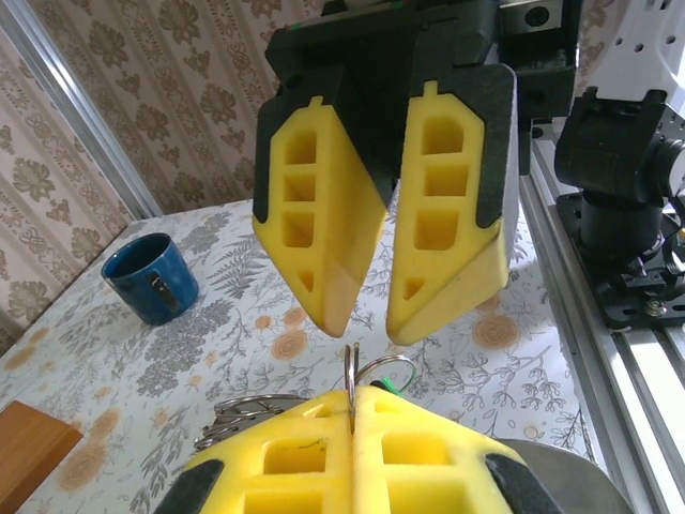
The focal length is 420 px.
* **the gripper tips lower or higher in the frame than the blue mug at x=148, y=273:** Lower
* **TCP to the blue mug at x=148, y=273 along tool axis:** 35 centimetres
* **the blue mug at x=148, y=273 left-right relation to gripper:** Left
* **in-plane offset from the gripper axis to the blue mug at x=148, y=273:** Left by 23 centimetres; down by 15 centimetres
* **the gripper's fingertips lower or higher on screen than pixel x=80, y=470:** Higher
